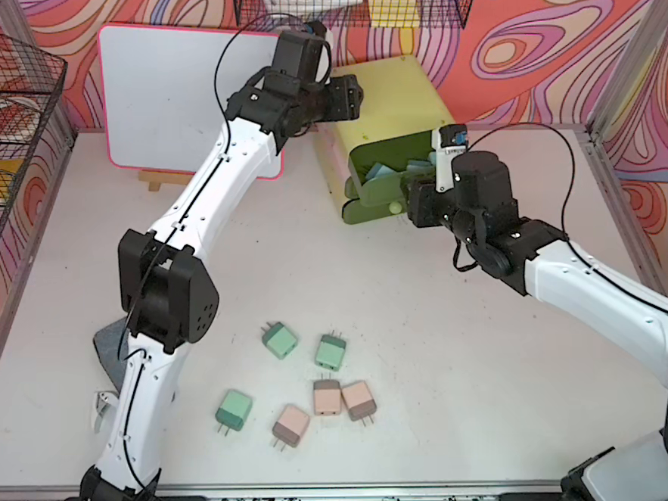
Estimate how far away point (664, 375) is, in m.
0.478
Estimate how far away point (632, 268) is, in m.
1.013
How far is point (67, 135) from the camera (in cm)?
122.7
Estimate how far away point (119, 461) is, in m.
0.638
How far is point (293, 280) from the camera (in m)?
0.996
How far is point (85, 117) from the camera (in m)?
1.232
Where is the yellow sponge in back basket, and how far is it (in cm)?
(405, 9), 92.7 cm
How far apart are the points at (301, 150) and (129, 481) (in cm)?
70.3
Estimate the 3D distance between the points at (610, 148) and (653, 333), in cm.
86.3
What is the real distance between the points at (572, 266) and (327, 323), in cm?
45.9
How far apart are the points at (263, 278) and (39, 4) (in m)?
0.648
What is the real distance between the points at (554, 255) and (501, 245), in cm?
5.7
